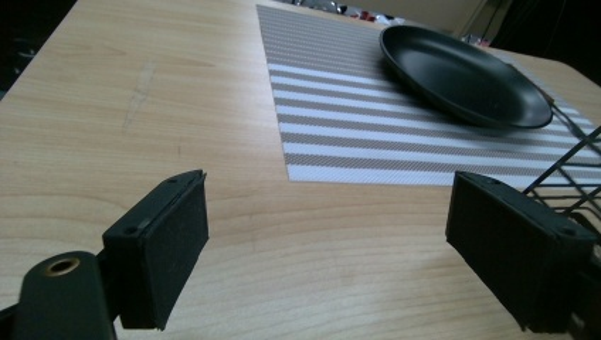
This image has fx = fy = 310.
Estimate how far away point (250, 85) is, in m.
0.279
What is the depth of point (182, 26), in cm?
32.1
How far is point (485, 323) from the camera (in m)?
0.178
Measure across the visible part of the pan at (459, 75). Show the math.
Real span ≈ 21.4 cm
Edges: (380, 38), (549, 123)
Apparent span = √((549 − 380)² + (123 − 38)²) = 189 px
